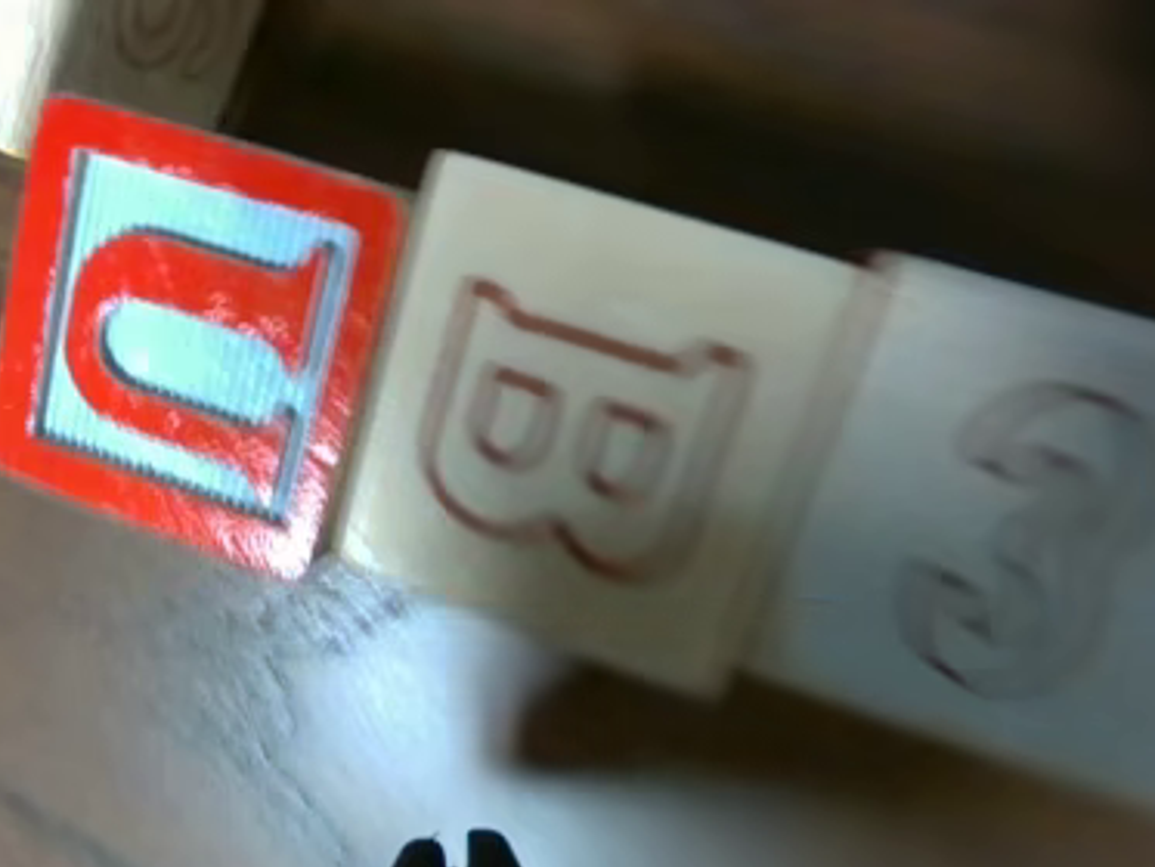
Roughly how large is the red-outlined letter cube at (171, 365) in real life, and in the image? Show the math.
True span ≈ 2.9 cm
Edge pixels: (129, 518), (233, 142)
Apparent span = √((233 - 129)² + (518 - 142)²) = 390 px
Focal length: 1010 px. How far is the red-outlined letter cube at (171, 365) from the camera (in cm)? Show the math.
Distance = focal length × true span / apparent span = 1010 × 2.9 / 390 = 7.5 cm
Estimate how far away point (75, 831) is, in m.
0.13
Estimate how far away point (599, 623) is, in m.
0.07
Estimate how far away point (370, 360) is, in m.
0.07
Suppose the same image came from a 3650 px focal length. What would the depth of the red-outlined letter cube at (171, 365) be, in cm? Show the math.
Distance = focal length × true span / apparent span = 3650 × 2.9 / 390 = 27.1 cm
